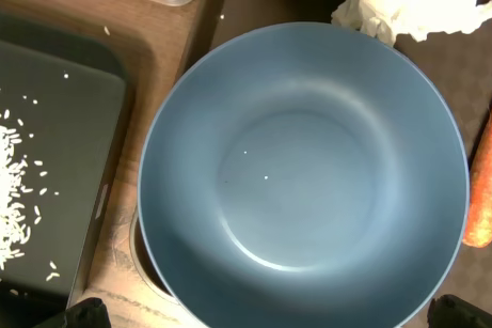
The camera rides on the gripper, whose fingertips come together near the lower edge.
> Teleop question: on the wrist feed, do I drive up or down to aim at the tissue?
up
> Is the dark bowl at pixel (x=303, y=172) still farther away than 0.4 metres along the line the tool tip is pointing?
no
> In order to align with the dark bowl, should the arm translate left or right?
right
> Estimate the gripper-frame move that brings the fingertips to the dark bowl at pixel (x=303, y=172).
right 0.027 metres, down 0.025 metres, forward 0.162 metres
